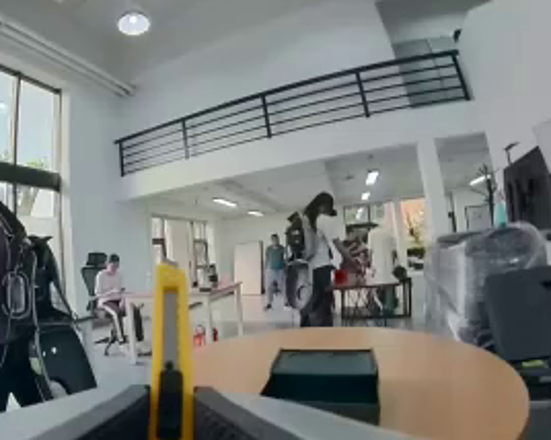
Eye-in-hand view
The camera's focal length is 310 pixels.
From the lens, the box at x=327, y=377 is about 66 cm away.
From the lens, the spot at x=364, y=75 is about 469 cm away.
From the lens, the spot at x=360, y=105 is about 467 cm away.
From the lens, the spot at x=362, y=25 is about 473 cm away.
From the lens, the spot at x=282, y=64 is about 494 cm away.
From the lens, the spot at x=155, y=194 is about 538 cm away.
